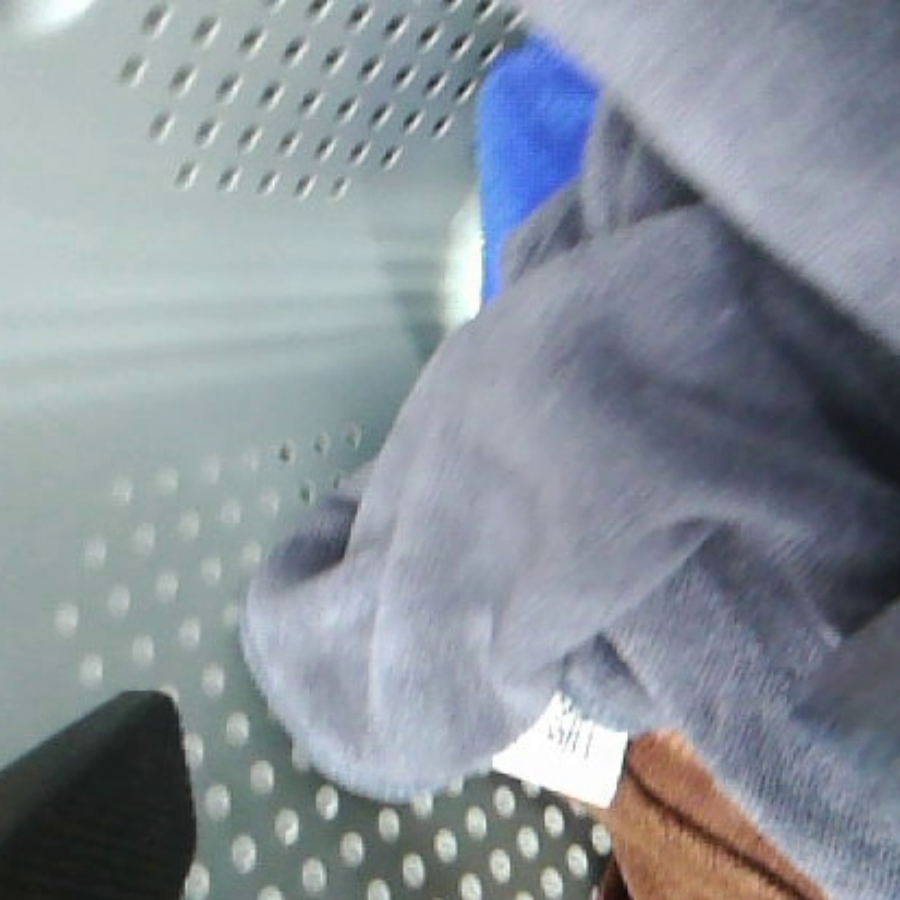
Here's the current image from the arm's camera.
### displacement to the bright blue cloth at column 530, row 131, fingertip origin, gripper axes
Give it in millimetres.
Left 12 mm, up 59 mm and forward 147 mm.

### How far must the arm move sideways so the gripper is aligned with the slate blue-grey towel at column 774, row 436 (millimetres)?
Right 28 mm.

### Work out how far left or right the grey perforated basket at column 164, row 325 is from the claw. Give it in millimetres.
Left 95 mm.

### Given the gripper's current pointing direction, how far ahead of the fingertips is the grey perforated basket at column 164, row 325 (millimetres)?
141 mm.

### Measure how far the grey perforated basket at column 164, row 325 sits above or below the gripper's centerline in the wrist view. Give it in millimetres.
Up 17 mm.

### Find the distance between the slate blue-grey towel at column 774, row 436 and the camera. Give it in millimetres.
161 mm.

